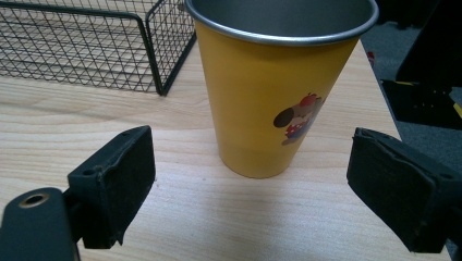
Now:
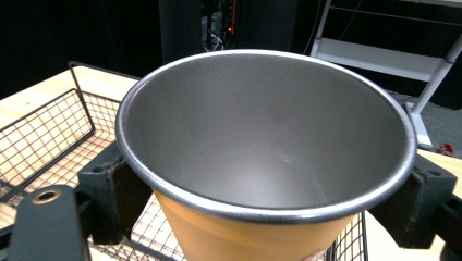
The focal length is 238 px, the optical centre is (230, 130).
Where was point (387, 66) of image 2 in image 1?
out of view
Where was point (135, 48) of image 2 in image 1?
out of view
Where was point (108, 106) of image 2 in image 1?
out of view
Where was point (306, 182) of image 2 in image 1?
out of view
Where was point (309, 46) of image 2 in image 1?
out of view
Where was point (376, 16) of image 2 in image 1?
out of view
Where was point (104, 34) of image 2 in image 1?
out of view
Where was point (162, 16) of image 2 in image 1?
out of view
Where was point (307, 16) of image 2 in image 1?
out of view
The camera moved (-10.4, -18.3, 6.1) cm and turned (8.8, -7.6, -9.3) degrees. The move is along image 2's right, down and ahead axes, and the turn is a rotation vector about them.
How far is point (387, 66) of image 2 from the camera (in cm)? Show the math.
Same point in image 1: out of view, so can't triangulate
Depth ≈ 147.7 cm
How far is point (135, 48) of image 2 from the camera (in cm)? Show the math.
Same point in image 1: out of view, so can't triangulate
Depth ≈ 151.4 cm
